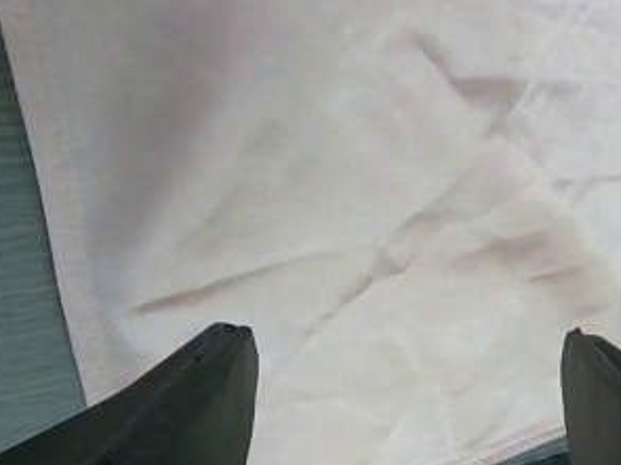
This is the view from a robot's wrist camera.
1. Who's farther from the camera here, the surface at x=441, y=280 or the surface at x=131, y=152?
surface at x=441, y=280
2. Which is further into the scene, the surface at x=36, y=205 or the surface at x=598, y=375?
surface at x=36, y=205
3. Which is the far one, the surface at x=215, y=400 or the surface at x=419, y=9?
surface at x=419, y=9
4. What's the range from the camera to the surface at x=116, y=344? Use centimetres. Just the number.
23
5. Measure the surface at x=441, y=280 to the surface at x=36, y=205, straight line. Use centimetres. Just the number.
13
